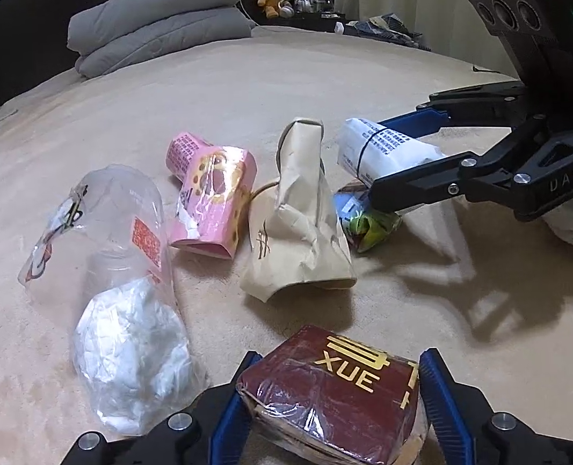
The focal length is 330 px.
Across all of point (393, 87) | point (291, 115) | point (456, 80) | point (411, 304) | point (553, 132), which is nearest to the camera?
point (553, 132)

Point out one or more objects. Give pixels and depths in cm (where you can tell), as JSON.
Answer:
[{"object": "small green wrapper", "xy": [369, 221], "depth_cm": 18.3}, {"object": "beige bed", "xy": [396, 79], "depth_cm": 51.0}, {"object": "crumpled brown paper bag", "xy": [296, 218], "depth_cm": 14.4}, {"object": "clear plastic cup", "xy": [112, 218]}, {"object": "pink carton", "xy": [214, 197], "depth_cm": 18.0}]

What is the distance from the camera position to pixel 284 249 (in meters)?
0.143

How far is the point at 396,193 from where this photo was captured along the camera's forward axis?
0.151m

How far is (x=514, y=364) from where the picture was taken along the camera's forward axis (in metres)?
0.132

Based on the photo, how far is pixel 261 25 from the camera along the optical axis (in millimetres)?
1727

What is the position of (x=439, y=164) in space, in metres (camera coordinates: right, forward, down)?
(0.068, 0.138, -0.033)

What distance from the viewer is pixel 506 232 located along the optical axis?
0.691ft

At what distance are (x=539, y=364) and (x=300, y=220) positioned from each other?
0.491 ft

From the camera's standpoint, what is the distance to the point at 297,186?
149 mm

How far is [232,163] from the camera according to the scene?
0.189 m

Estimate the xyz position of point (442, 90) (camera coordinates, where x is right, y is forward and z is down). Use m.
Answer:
(0.258, 0.499, -0.260)

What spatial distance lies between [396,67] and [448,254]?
0.600 m

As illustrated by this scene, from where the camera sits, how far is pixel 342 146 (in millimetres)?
197

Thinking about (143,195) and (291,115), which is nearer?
(143,195)

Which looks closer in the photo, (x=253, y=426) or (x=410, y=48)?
(x=253, y=426)

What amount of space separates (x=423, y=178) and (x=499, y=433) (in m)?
0.115

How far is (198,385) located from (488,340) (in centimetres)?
14.5
